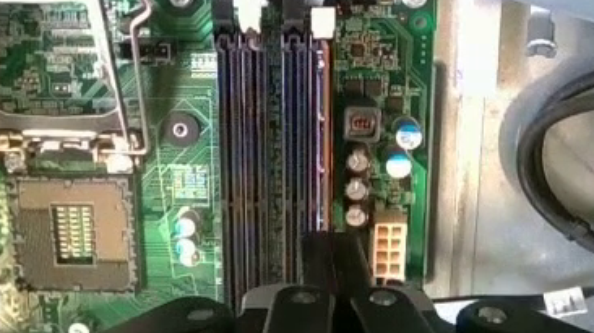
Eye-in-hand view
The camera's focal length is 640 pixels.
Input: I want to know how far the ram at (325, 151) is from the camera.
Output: 19.5 cm.
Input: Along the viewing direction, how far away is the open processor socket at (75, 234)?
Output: 21.6 cm.
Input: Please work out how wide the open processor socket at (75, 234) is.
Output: 3.9 cm.
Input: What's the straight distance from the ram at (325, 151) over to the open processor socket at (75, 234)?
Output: 9.1 cm.
